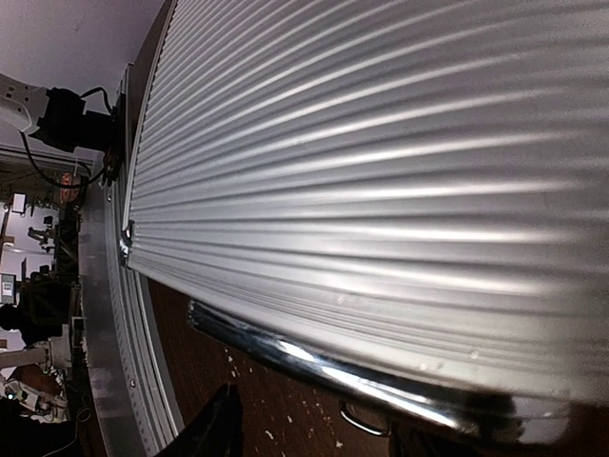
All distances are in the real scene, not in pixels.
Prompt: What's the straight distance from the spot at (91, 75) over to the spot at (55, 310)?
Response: Straight line: 226.7 cm.

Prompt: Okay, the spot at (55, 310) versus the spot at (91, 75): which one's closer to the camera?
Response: The spot at (91, 75) sits closer.

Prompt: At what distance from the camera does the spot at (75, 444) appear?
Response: Looks like 60.9 cm.

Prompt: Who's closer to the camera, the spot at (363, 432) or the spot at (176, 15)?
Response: the spot at (363, 432)

